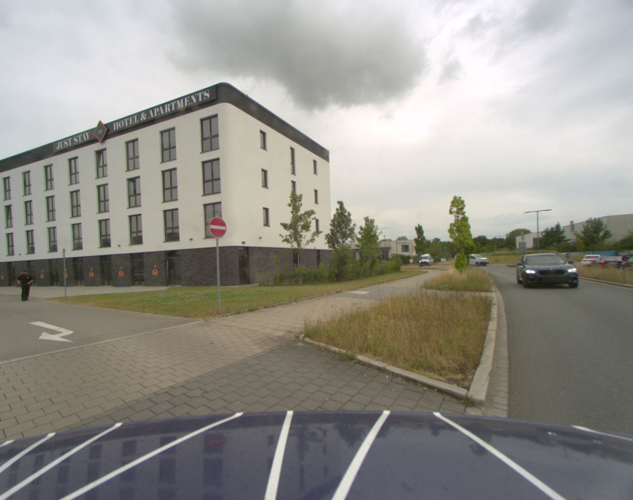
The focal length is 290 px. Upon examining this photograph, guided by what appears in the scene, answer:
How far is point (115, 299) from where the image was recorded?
14.4 meters

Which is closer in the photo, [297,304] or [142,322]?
[142,322]

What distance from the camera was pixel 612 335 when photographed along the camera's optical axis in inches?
244

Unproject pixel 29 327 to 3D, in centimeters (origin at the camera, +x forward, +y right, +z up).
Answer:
(765, -867, -233)

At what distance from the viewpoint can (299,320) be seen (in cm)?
749

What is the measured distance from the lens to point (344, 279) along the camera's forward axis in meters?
19.6

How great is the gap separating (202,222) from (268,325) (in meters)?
16.1

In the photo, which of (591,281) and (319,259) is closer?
(591,281)

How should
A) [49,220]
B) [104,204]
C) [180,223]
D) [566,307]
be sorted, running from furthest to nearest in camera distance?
1. [49,220]
2. [104,204]
3. [180,223]
4. [566,307]

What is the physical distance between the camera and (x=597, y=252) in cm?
6964

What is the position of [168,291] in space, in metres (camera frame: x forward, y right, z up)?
(18.20, -10.10, -2.77)

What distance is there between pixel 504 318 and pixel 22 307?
20.7 metres

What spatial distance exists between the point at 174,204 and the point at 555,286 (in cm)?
2491

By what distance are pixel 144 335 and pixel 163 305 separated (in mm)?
5436

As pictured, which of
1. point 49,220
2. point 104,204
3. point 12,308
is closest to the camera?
point 12,308

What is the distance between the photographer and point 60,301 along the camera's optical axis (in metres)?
14.5

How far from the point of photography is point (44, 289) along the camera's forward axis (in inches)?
966

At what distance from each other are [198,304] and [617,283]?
1936 cm

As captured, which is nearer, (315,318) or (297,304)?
(315,318)

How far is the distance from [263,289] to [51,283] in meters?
26.6

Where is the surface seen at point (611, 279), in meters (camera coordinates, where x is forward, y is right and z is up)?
(16.22, 15.03, -1.57)

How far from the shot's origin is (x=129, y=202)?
23473mm

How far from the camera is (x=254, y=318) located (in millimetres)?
7786
